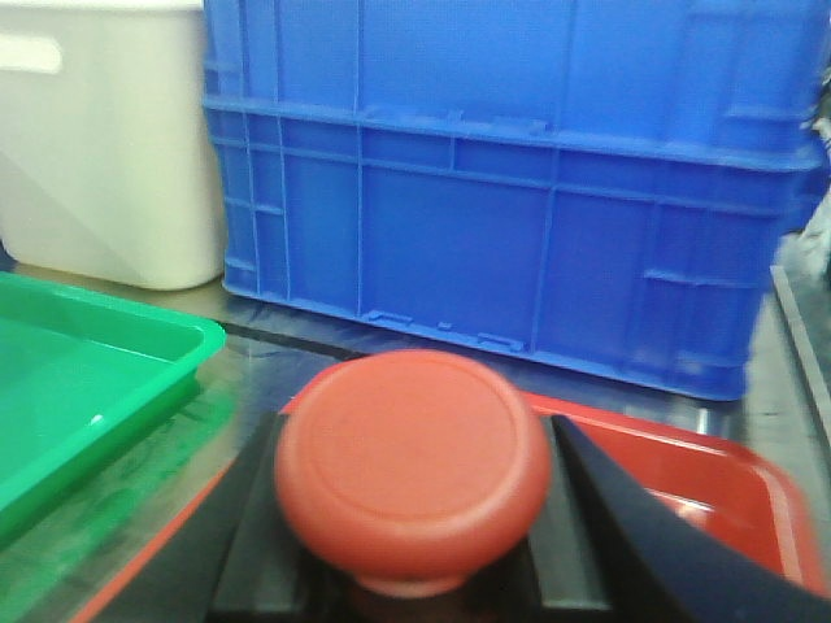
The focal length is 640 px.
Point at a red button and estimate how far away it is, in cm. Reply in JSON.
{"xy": [413, 464], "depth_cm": 8.7}
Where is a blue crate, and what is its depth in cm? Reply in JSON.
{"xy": [656, 72], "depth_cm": 37.0}
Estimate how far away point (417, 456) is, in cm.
8.8
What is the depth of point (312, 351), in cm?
49.0
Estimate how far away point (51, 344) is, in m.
0.47
